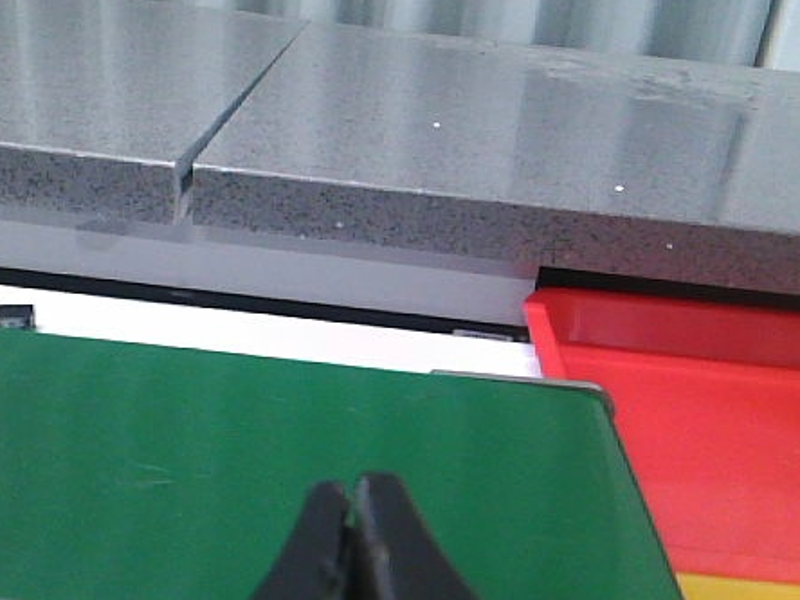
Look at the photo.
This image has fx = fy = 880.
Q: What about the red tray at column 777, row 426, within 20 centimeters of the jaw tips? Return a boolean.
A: False
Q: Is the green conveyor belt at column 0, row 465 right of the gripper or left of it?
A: Going by the photo, left.
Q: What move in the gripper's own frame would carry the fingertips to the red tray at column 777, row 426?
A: You'd move 23.1 centimeters right, 16.5 centimeters down and 34.4 centimeters forward.
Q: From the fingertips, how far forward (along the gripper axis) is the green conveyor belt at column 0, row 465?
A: The green conveyor belt at column 0, row 465: 16.2 centimeters.
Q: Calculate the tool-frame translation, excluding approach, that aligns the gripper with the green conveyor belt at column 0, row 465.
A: It's 12.1 centimeters left and 8.4 centimeters down.
